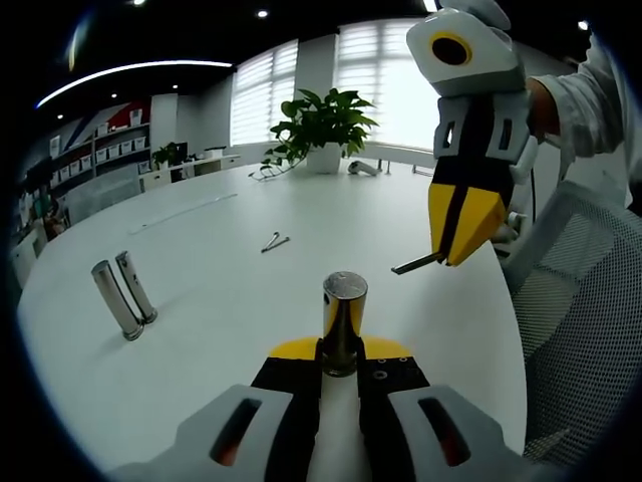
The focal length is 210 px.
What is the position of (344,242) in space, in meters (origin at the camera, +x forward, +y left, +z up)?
(0.271, -0.011, 0.002)

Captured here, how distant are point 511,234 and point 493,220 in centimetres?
152.0

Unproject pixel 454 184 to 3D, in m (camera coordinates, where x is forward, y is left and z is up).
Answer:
(0.111, -0.073, 0.037)

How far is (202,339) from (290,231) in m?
0.20

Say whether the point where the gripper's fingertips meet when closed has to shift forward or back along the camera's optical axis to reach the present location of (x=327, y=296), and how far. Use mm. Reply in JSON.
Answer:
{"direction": "back", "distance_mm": 24}

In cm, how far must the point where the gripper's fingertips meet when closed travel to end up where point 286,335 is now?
4.4

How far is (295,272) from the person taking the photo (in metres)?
0.21

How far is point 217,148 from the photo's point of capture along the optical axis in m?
3.02

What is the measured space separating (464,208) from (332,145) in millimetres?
703

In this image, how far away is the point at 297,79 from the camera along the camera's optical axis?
230.7 centimetres

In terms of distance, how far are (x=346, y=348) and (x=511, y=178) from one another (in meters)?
0.13

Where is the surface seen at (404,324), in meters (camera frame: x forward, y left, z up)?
(0.150, -0.053, -0.062)

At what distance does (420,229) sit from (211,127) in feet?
16.64

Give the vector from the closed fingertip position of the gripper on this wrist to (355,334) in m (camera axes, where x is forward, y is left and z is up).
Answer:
(-0.015, -0.007, 0.012)

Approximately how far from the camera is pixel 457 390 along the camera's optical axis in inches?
3.67

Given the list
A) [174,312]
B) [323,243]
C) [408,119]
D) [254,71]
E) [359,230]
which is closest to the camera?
[174,312]

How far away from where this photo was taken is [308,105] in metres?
0.69

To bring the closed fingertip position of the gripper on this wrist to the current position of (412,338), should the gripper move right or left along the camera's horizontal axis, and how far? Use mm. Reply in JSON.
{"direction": "right", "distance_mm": 53}

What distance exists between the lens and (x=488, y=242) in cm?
29.5

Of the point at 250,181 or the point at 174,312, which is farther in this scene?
the point at 250,181

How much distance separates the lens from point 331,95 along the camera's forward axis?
0.67 m

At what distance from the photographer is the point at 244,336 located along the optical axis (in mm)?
131

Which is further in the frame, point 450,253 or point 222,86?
point 222,86

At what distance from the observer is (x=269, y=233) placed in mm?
288

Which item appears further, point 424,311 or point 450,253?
point 424,311

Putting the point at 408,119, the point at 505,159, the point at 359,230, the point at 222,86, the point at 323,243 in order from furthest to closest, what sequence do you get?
the point at 222,86 > the point at 408,119 > the point at 359,230 > the point at 323,243 > the point at 505,159

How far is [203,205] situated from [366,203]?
1.226 feet
